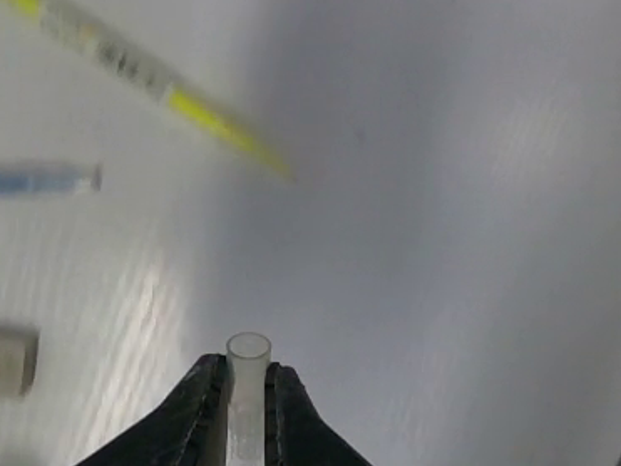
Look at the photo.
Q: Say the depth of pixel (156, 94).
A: 8.6 in.
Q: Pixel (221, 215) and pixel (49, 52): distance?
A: 3.0 in.
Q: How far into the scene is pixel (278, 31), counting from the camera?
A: 8.8 in.
